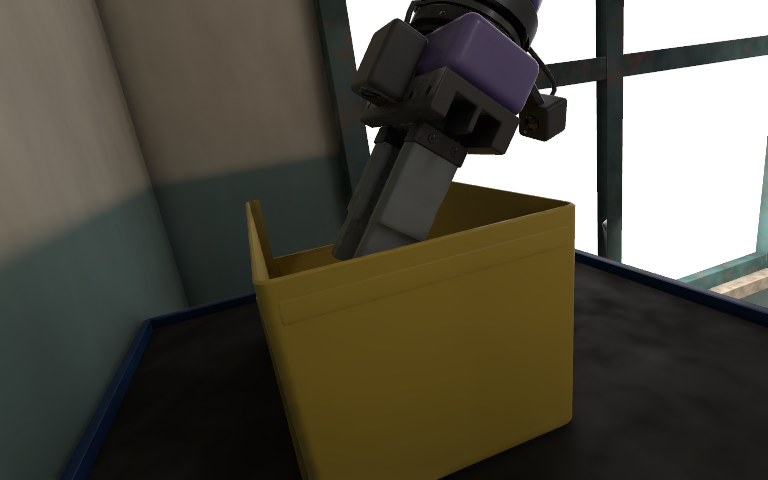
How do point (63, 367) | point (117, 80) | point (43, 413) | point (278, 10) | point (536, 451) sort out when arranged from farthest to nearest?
point (278, 10), point (117, 80), point (63, 367), point (43, 413), point (536, 451)

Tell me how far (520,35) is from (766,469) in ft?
0.775

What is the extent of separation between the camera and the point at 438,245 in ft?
0.567

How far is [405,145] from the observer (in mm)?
213

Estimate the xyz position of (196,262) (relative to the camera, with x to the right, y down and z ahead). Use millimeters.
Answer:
(-317, 38, 697)

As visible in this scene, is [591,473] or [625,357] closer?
[591,473]

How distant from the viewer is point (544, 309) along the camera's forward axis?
20.1cm

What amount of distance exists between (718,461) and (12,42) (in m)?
0.517

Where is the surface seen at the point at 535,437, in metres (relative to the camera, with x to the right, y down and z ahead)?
(0.082, 0.107, 0.223)

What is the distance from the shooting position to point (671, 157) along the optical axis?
0.989 m

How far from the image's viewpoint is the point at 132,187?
538 mm

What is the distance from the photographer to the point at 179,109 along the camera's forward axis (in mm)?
641

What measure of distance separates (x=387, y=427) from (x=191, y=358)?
0.251 m

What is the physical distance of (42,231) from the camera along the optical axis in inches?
11.28

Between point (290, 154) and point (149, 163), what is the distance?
217 millimetres

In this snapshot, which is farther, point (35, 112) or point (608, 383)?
point (35, 112)

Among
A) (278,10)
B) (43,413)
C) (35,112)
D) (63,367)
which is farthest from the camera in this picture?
(278,10)

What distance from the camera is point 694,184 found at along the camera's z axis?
1.035m

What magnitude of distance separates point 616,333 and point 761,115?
1168 mm

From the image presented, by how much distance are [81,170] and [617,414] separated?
467mm

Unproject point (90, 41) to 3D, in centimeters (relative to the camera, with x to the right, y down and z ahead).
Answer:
(-36.3, -24.5, 51.0)

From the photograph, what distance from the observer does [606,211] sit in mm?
924

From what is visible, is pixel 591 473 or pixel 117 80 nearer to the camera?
pixel 591 473
